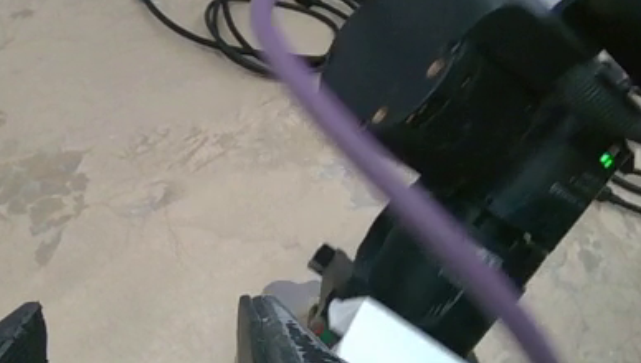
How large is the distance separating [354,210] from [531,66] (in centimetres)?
32.8

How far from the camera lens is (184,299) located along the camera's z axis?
474 millimetres

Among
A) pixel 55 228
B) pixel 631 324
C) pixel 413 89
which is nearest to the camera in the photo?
pixel 413 89

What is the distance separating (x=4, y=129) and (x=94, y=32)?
15.5 cm

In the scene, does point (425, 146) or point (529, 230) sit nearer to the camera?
point (425, 146)

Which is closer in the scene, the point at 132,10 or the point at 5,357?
the point at 5,357

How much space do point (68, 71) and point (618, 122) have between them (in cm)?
49.5

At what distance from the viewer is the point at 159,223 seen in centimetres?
51.7

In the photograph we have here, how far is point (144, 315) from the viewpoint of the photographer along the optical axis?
18.12 inches

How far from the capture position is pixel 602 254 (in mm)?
571

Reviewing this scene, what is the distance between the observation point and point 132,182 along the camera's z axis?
0.540 metres

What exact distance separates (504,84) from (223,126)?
1.274 ft

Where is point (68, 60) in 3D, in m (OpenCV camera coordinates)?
(-0.234, -0.113, 0.632)

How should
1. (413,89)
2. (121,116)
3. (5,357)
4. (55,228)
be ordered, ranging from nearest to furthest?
(5,357) → (413,89) → (55,228) → (121,116)

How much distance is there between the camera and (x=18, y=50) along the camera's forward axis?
0.628 m

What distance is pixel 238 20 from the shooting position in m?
0.710

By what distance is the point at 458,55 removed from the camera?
0.737 feet

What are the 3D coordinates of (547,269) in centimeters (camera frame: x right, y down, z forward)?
(16.1, 6.5, 55.3)

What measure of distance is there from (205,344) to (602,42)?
0.293 m

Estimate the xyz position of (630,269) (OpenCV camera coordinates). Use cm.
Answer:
(22.2, 6.5, 56.7)

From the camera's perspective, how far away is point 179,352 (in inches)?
17.60

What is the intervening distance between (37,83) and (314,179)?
0.262m

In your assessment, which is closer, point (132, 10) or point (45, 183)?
point (45, 183)
